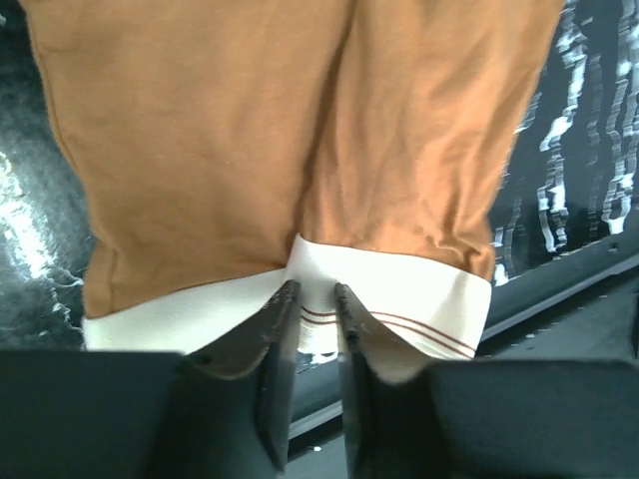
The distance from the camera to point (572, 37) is 8 inches.
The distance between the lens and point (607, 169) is 9 inches.
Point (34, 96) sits 4 inches from the camera.
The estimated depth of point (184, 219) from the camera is 5 inches.
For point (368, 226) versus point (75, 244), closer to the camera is point (75, 244).
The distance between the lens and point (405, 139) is 6 inches.
